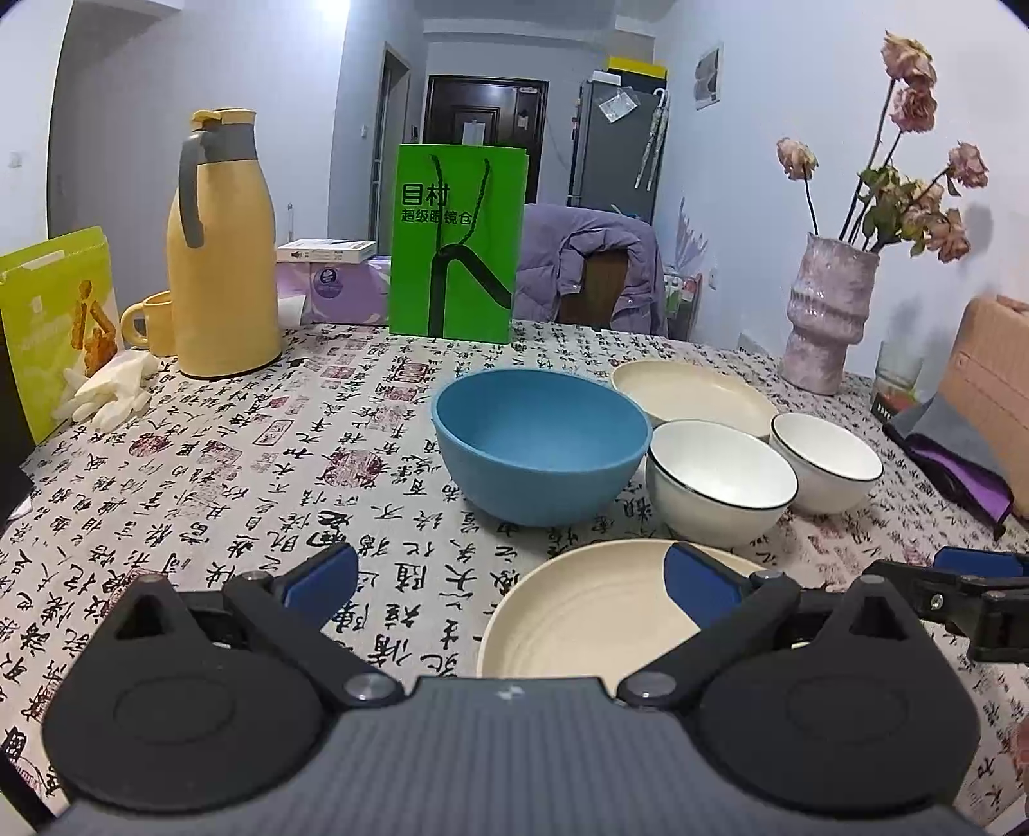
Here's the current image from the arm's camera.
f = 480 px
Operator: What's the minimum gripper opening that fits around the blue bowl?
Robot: approximately 120 millimetres
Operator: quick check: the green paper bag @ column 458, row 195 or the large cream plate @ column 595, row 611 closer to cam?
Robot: the large cream plate
